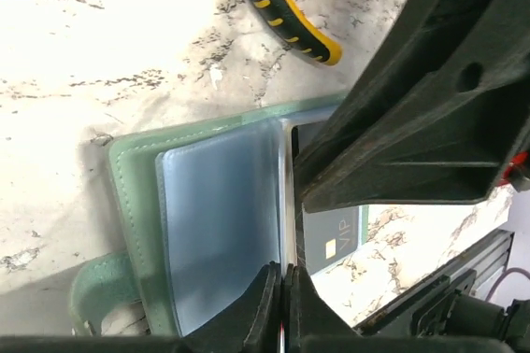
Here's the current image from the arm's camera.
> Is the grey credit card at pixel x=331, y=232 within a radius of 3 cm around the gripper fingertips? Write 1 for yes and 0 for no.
0
